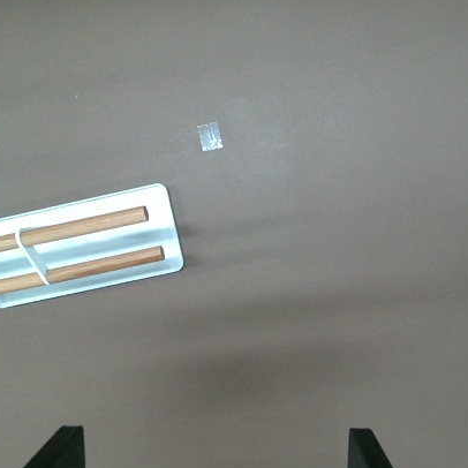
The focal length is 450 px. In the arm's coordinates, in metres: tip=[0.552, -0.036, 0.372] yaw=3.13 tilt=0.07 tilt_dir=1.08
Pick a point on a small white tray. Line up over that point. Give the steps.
Small white tray: pixel (157, 232)
Going straight down, the gripper lands at: (249, 270)
Gap right in the image ≈ -0.109 m
Gap up in the image ≈ 0.048 m
Image right, in the arm's axes = (cos(yaw), sin(yaw)) = (cos(3.13), sin(3.13)) = (-1.000, 0.012)
Image up, in the arm's axes = (-sin(yaw), cos(yaw)) = (-0.012, -1.000)
Move = gap right · image right + gap up · image up = -0.109 · (-1.000, 0.012) + 0.048 · (-0.012, -1.000) = (0.108, -0.049) m
Target = tip + move = (0.552, -0.036) + (0.108, -0.049) = (0.660, -0.085) m
Length of the move = √(0.108² + (-0.049)²) = 0.119 m
Already lined up (within 0.02 m)? 0.119 ≥ 0.02, so no
